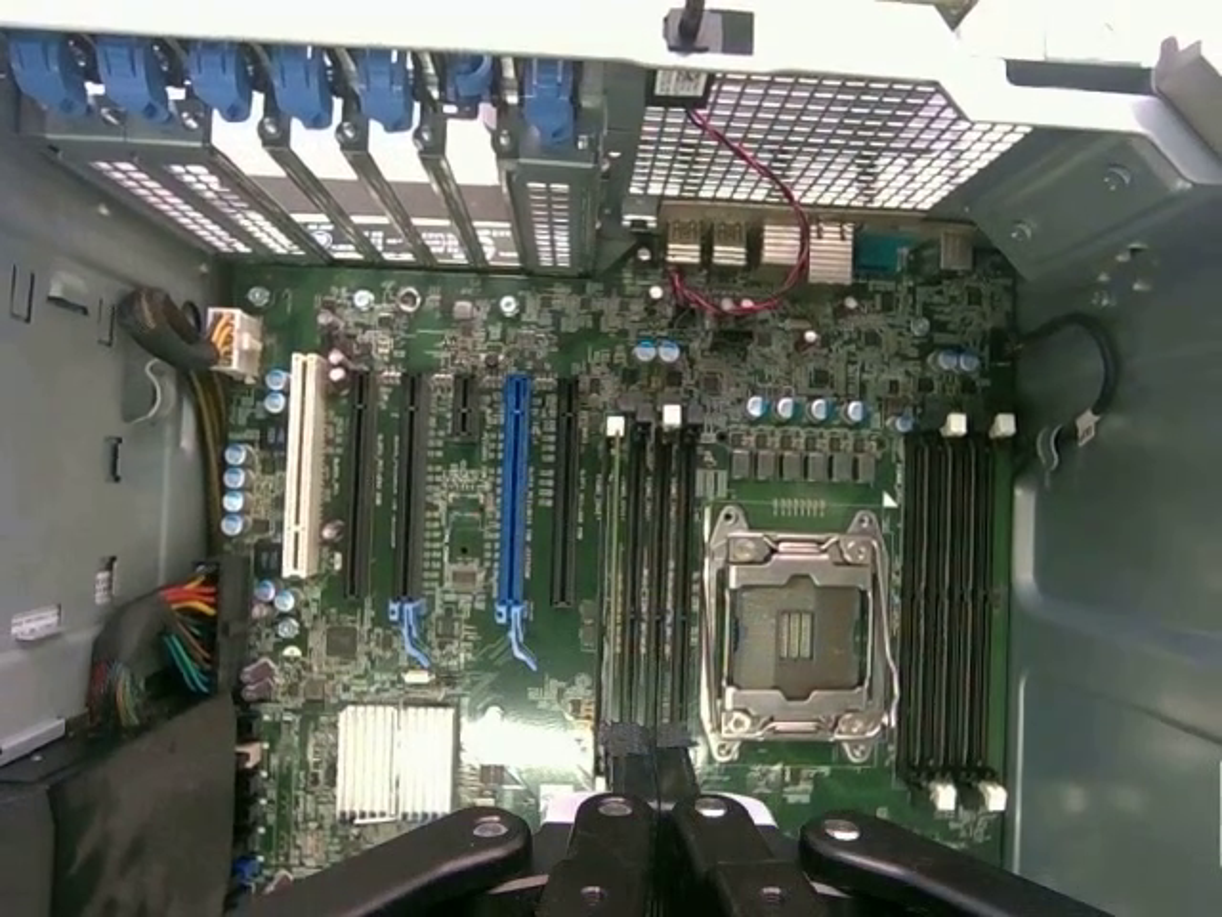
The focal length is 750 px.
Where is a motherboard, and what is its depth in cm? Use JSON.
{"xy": [541, 514], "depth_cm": 30.8}
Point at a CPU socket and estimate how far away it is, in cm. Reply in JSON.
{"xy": [795, 639], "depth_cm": 30.8}
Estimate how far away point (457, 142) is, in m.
0.202
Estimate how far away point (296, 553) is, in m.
0.290
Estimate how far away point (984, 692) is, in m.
0.309
